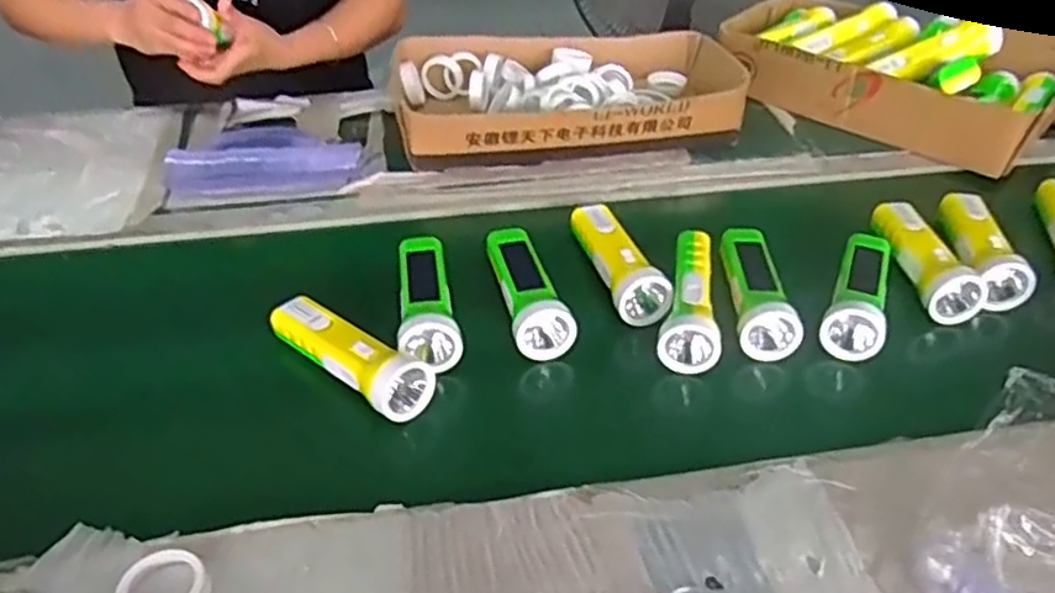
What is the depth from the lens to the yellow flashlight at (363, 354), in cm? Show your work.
Edges: (269, 314), (428, 403)
Physical size across the line of sight ≈ 15.6 cm
Apparent size = √((428 − 269)² + (403 − 314)²) = 182 px
Focal length ≈ 760 px
Depth = focal length × physical size / apparent size = 760 × 15.6 / 182 = 65.1 cm
